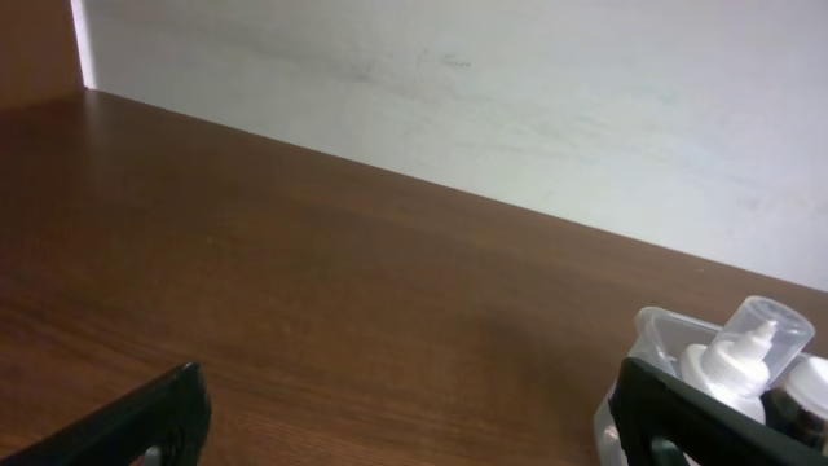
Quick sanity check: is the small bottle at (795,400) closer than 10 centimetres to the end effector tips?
No.
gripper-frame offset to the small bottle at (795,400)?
Right 21.7 centimetres, down 11.7 centimetres, forward 10.1 centimetres.
